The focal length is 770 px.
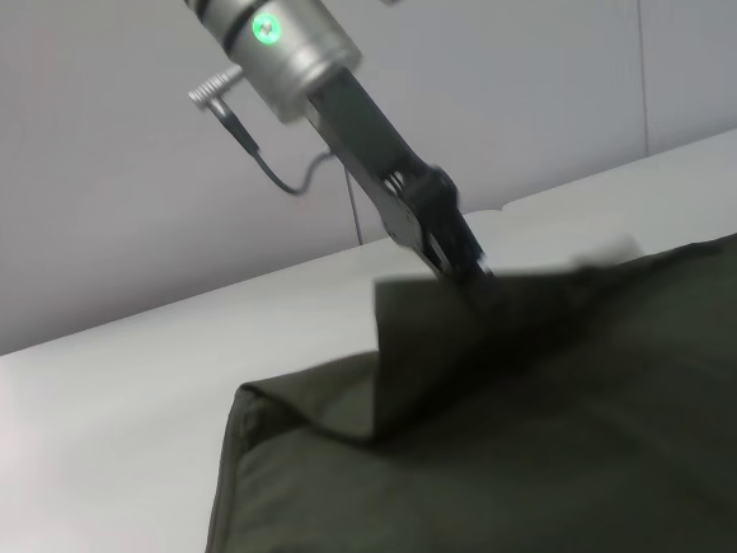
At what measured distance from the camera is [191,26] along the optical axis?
30.00 inches

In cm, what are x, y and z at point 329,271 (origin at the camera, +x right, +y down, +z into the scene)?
(-4.1, -0.5, 80.7)

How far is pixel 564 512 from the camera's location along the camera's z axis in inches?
14.89

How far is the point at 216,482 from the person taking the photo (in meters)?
0.481

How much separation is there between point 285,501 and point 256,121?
1.593 feet

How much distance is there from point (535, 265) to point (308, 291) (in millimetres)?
221

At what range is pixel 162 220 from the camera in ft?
2.690

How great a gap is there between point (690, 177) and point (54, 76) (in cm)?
66.6

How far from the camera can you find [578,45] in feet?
2.964

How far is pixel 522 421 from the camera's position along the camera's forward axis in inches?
17.96

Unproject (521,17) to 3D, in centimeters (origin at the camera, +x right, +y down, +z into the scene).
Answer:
(17.2, -29.1, 87.0)

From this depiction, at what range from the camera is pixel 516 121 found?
912 mm

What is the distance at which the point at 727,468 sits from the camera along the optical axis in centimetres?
38.4

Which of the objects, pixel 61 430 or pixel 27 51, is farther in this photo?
pixel 27 51

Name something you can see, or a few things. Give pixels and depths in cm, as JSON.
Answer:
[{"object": "pale wall", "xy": [103, 121], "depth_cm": 76.9}, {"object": "shirt", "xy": [562, 451], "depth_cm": 42.3}]

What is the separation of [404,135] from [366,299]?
0.808 feet

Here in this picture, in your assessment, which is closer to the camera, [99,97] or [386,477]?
[386,477]
